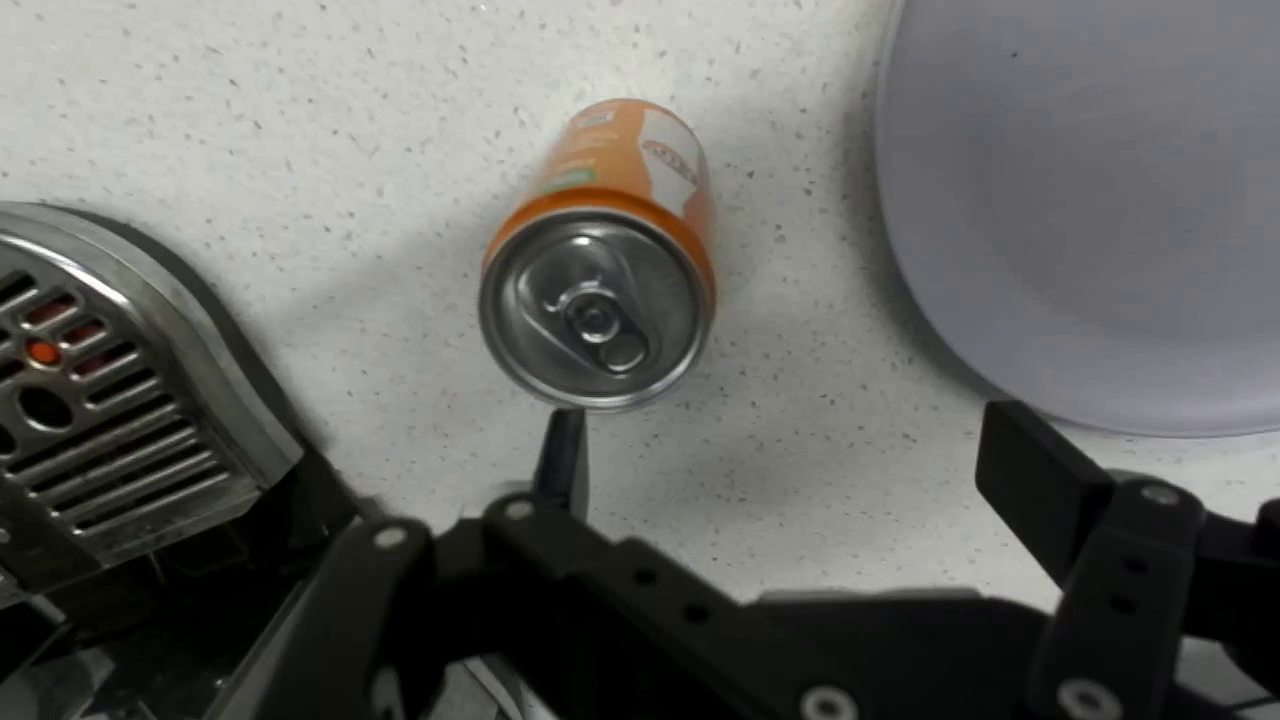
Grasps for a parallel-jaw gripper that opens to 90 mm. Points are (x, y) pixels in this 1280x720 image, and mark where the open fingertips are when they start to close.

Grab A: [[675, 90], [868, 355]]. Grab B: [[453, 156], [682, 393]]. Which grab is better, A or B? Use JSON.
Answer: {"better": "B", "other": "slips"}

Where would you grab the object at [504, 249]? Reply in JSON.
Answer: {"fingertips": [[464, 222], [748, 293]]}

